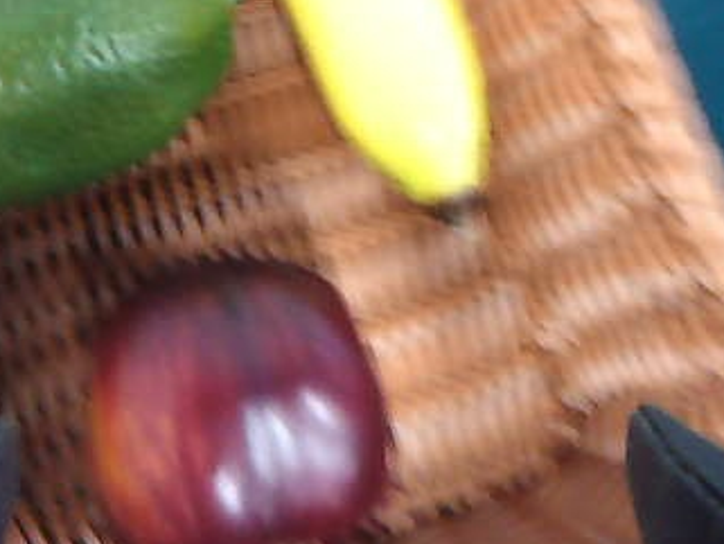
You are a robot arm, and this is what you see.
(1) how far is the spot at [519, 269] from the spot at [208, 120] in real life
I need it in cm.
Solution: Roughly 8.8 cm
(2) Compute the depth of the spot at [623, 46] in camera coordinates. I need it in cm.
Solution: Roughly 22.2 cm
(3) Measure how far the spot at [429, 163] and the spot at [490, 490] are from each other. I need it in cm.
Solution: Roughly 8.5 cm
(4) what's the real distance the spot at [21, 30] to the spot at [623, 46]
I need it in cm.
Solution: Roughly 12.7 cm
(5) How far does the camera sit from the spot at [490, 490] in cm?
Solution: Roughly 25.7 cm
